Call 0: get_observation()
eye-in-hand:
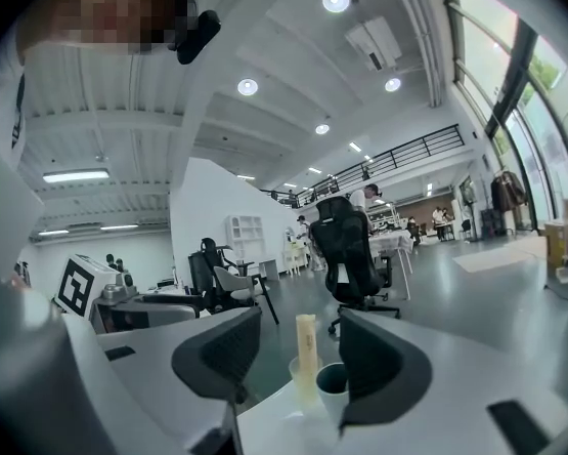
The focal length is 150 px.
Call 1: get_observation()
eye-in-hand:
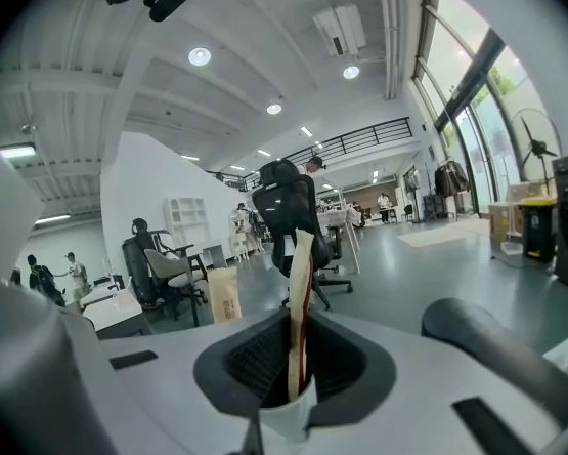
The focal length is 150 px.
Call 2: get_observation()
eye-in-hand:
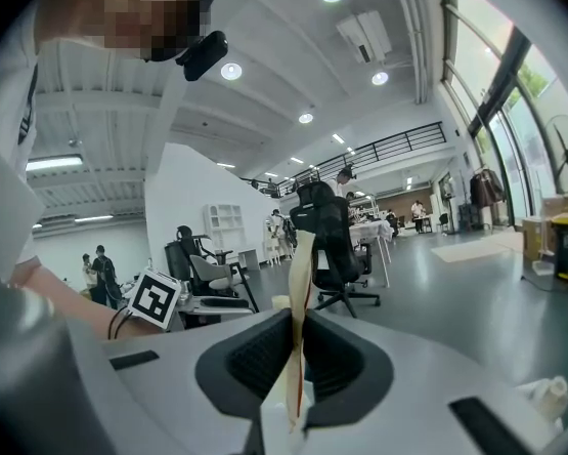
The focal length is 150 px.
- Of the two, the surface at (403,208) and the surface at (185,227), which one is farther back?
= surface at (403,208)
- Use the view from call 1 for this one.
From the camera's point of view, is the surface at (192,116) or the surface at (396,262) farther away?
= surface at (192,116)
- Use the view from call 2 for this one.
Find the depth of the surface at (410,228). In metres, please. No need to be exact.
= 5.1
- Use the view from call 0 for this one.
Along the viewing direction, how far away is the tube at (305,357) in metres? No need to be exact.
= 0.3
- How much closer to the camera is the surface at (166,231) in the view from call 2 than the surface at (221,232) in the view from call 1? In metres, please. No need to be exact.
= 1.8
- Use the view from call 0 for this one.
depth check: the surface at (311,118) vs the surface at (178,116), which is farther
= surface at (311,118)
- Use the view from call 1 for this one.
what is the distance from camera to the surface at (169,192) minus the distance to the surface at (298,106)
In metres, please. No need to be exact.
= -2.2
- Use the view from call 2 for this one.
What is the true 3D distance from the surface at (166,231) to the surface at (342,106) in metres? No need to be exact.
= 6.9
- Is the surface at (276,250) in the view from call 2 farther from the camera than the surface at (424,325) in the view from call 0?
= Yes
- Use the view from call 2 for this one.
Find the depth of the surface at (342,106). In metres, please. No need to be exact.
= 4.9
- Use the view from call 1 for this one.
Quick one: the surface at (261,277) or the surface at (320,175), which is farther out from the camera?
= surface at (320,175)
